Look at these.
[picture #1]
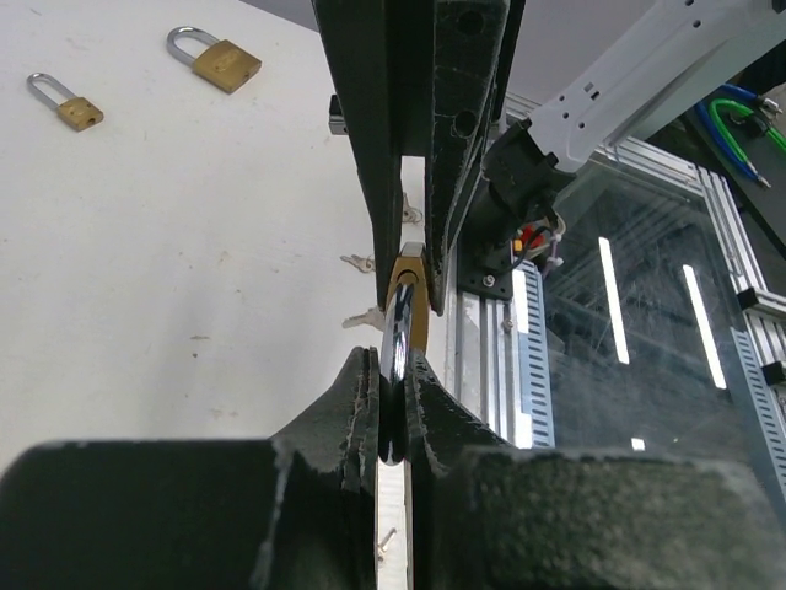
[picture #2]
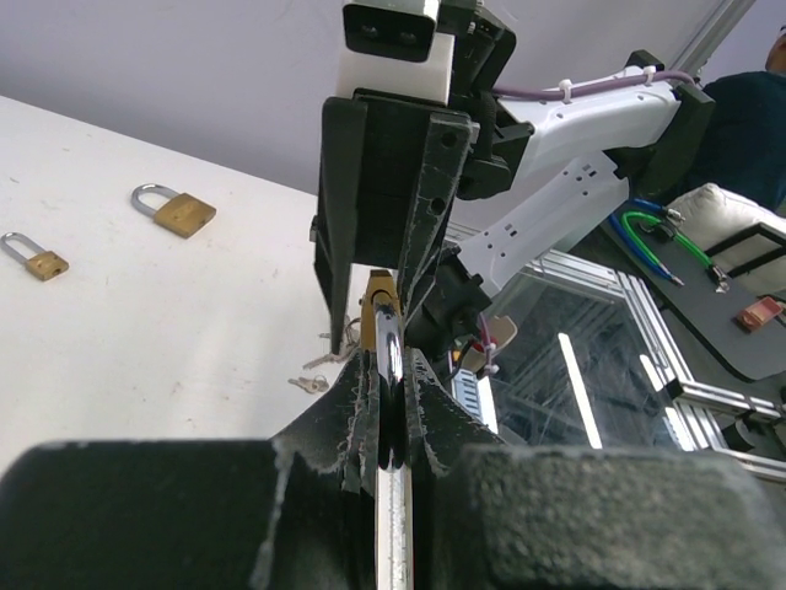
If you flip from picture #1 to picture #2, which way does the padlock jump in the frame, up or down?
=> down
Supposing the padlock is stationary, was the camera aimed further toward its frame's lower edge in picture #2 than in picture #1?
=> no
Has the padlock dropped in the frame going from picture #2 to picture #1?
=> no
